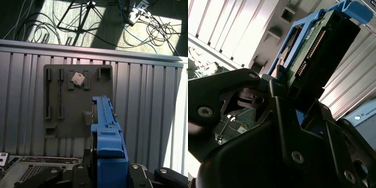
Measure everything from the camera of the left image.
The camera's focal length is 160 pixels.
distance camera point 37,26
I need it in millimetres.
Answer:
Roughly 1299 mm.
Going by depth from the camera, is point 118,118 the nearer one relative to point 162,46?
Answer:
Yes.
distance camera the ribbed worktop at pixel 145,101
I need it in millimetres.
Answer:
I'd estimate 489 mm.
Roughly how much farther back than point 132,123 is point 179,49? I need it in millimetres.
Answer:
Point 179,49 is 897 mm farther back.
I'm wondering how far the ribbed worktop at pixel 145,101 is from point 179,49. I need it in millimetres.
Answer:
Estimated: 1154 mm.
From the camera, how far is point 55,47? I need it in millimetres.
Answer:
Somewhere near 473 mm.
